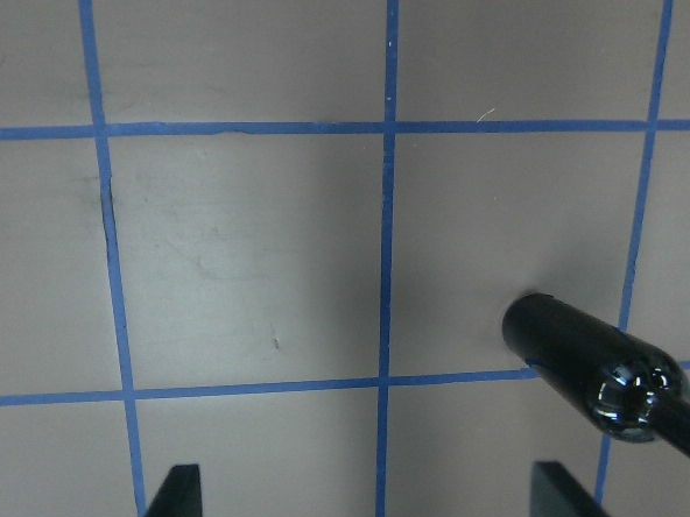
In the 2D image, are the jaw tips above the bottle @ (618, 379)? No
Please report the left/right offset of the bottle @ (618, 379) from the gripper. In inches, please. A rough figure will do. Right: 7 inches
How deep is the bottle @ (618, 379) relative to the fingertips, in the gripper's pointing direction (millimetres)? Roughly 202 millimetres
